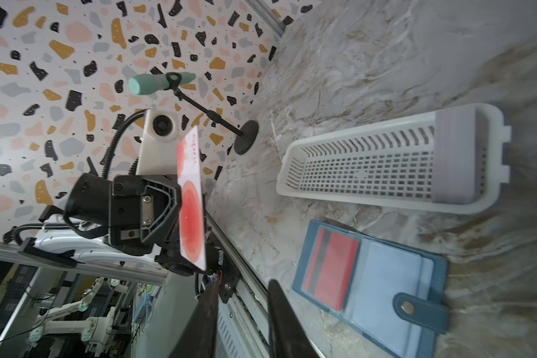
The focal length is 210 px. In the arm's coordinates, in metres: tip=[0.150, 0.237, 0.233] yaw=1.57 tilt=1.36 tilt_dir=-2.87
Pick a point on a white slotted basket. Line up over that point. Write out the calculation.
White slotted basket: pixel (365, 164)
Going straight down, the gripper lands at: (421, 334)
Error right in the image ≈ 0.031 m, after correcting for the viewing angle (in raw pixels, the point is left of the landing spot)
Error up in the image ≈ 0.194 m
Image right, in the arm's axes = (cos(yaw), sin(yaw)) = (cos(1.57), sin(1.57)) = (0.001, 1.000)
Image up, in the arm's axes = (-sin(yaw), cos(yaw)) = (-1.000, 0.001)
Move = error right × image right + error up × image up = 0.031 × (0.001, 1.000) + 0.194 × (-1.000, 0.001) = (-0.194, 0.031) m
Target = tip + move = (0.150, 0.237) + (-0.194, 0.031) = (-0.044, 0.268) m
Distance to move = √((-0.194)² + 0.031²) = 0.196 m
Lined up to begin with (within 0.02 m)? 0.196 ≥ 0.02, so no
